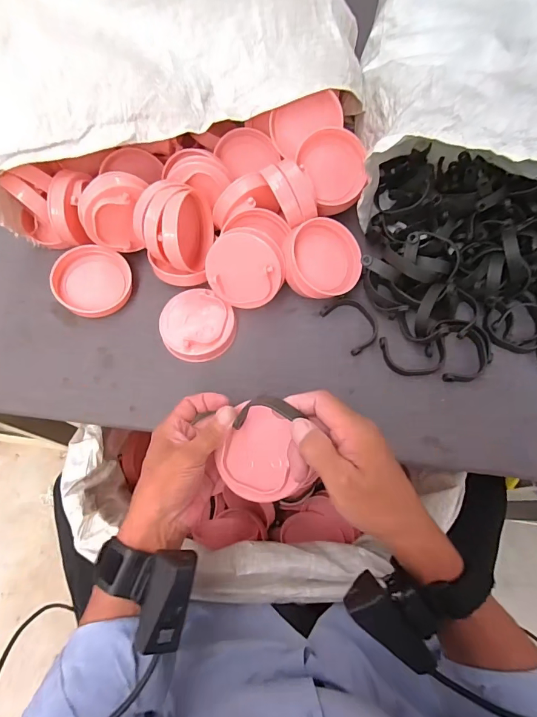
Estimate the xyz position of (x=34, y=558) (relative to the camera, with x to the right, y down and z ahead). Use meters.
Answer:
(-0.631, 0.541, 1.053)

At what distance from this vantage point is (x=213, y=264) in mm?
477

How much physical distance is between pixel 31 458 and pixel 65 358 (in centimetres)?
87.7

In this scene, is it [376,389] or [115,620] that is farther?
[376,389]

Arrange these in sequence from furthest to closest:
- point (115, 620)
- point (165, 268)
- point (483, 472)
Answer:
point (165, 268), point (483, 472), point (115, 620)

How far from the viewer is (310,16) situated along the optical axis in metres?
0.525

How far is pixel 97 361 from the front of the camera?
50.0 cm

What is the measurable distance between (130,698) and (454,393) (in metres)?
0.432

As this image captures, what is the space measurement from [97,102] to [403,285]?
440 millimetres

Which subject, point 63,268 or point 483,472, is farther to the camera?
point 63,268

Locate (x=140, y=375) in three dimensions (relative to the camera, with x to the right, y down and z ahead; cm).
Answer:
(-16.2, 2.2, 49.4)

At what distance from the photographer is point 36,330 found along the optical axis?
51.8cm

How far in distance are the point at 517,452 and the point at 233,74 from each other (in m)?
0.610

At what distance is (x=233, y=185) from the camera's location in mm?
496

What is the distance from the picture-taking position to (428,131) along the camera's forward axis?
1.449ft

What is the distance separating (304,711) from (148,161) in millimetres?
642

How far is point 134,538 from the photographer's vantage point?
318 millimetres

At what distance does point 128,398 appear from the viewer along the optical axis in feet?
1.583

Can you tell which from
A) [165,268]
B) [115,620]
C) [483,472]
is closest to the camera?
[115,620]

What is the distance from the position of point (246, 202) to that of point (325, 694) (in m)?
0.506

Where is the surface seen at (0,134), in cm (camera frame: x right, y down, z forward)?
(-30.5, -25.4, 44.3)

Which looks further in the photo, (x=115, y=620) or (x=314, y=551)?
(x=314, y=551)

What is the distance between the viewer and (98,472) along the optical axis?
519 millimetres
